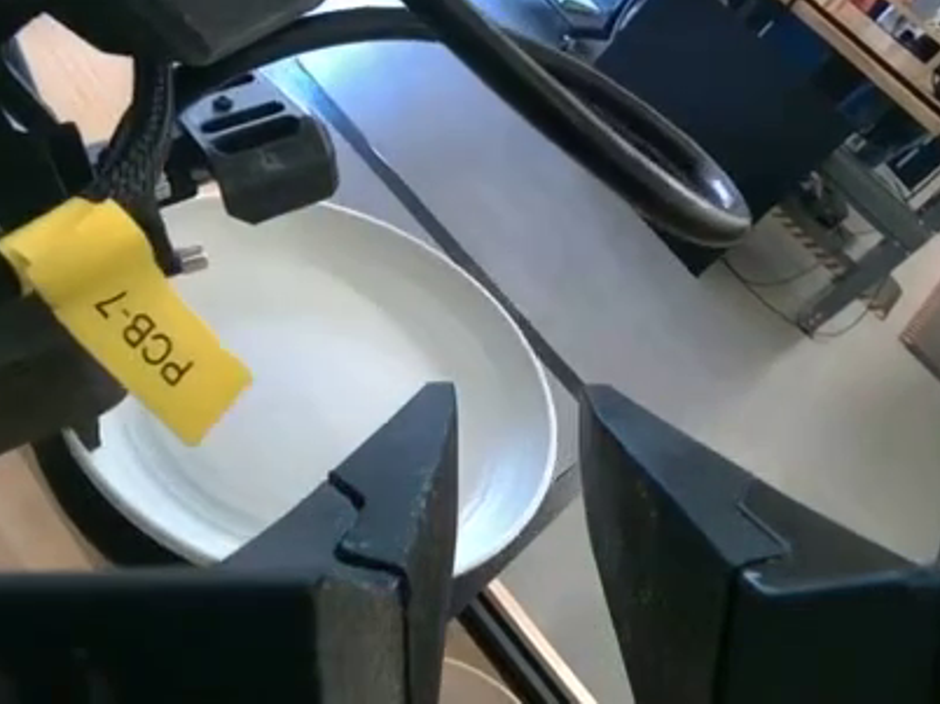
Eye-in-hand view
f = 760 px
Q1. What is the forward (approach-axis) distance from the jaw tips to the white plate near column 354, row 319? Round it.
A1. It's 10 in.

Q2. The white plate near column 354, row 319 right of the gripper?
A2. no

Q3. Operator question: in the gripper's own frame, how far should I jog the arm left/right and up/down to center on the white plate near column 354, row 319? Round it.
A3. The gripper should go 3 in to the left and 4 in down.

